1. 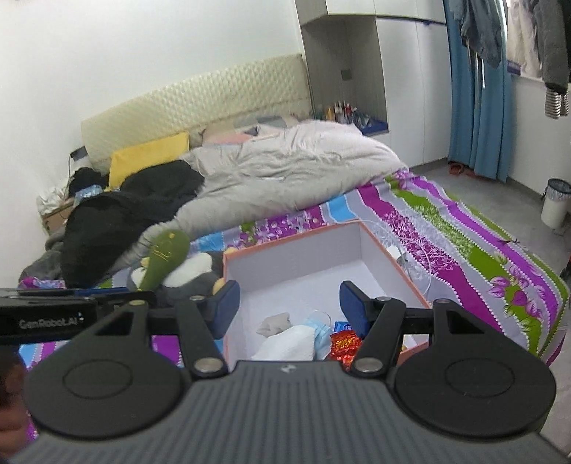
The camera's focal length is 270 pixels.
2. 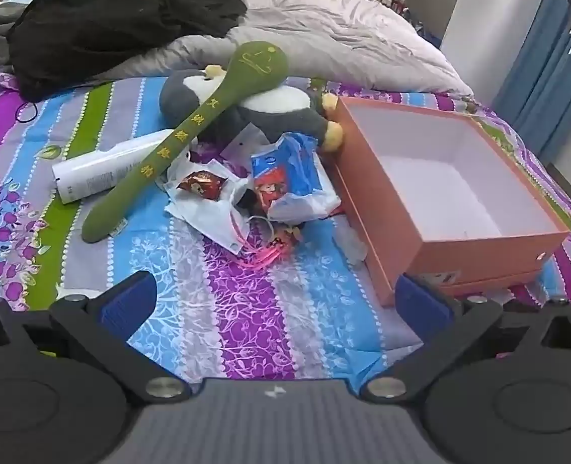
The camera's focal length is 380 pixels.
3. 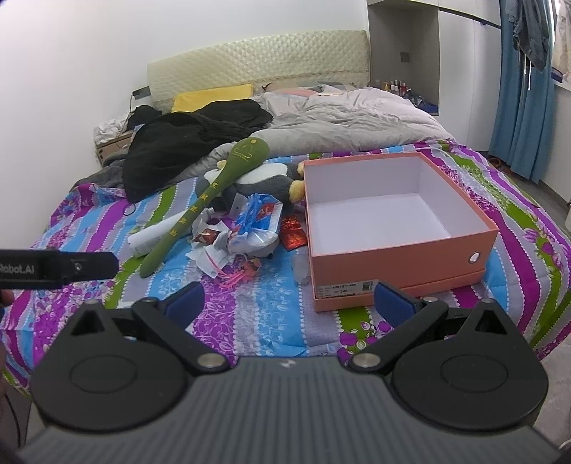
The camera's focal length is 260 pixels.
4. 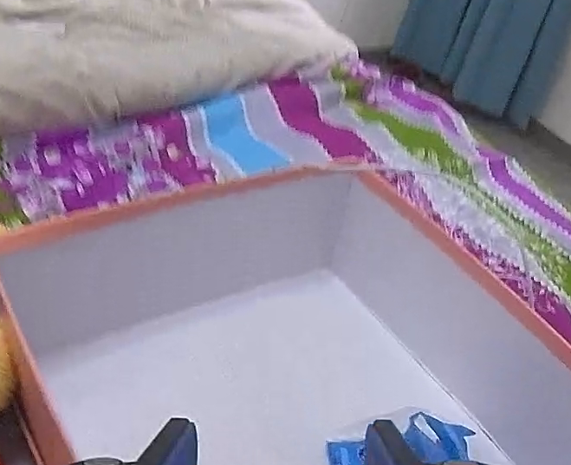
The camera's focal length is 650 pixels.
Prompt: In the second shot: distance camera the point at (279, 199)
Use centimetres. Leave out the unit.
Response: 44.4

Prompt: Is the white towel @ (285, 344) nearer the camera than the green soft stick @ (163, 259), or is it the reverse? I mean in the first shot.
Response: white towel

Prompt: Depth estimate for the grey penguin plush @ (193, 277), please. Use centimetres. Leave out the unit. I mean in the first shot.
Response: 55.3

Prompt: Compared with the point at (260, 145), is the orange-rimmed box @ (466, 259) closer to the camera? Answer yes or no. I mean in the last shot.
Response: Yes.

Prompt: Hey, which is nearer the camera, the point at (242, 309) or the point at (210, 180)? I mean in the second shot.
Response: point at (242, 309)

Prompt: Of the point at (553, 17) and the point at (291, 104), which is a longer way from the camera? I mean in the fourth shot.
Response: point at (553, 17)

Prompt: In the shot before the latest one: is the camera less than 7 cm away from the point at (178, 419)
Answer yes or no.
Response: Yes.

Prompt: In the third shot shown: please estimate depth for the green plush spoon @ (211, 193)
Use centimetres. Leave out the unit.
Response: 60.0

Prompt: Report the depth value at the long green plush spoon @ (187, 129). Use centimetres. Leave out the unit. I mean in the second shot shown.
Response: 51.2

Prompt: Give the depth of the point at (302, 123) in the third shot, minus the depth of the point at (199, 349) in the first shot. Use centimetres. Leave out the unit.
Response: 91.8

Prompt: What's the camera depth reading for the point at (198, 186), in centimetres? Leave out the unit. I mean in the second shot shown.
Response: 50.6

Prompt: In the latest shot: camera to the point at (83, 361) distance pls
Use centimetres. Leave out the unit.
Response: 45.5

